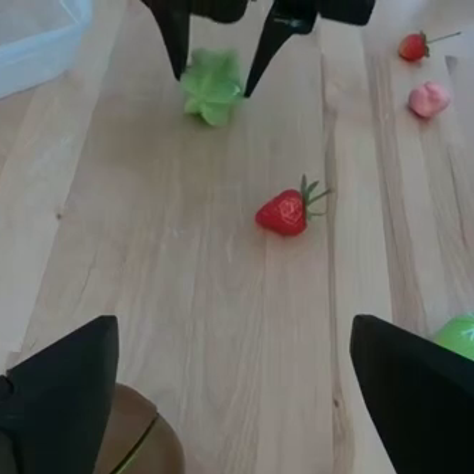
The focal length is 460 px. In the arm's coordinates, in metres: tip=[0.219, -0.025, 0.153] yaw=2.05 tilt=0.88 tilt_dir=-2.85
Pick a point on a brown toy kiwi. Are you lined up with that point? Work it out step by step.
Brown toy kiwi: pixel (139, 469)
Where the gripper would land, going straight down: (163, 428)
Gap right in the picture ≈ -0.011 m
Gap up in the picture ≈ -0.018 m
Picture right, in the arm's axes = (cos(yaw), sin(yaw)) = (cos(2.05), sin(2.05)) = (-0.461, 0.887)
Picture up, in the arm's axes = (-sin(yaw), cos(yaw)) = (-0.887, -0.461)
Move = gap right × picture right + gap up × picture up = -0.011 × (-0.461, 0.887) + (-0.018) × (-0.887, -0.461) = (0.021, -0.001) m
Goal = tip + move = (0.219, -0.025) + (0.021, -0.001) = (0.240, -0.026) m
Distance to move = √(0.021² + (-0.001)²) = 0.021 m
Lined up (within 0.02 m)? 0.021 ≥ 0.02, so no
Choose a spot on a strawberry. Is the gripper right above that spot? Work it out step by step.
Strawberry: pixel (284, 215)
Where the gripper would land, going straight down: (163, 428)
Gap right in the picture ≈ 0.080 m
Gap up in the picture ≈ 0.142 m
Picture right, in the arm's axes = (cos(yaw), sin(yaw)) = (cos(2.05), sin(2.05)) = (-0.461, 0.887)
Picture up, in the arm's axes = (-sin(yaw), cos(yaw)) = (-0.887, -0.461)
Move = gap right × picture right + gap up × picture up = 0.080 × (-0.461, 0.887) + 0.142 × (-0.887, -0.461) = (-0.163, 0.005) m
Goal = tip + move = (0.219, -0.025) + (-0.163, 0.005) = (0.056, -0.020) m
Distance to move = √((-0.163)² + 0.005²) = 0.163 m
Lined up (within 0.02 m)? 0.163 ≥ 0.02, so no
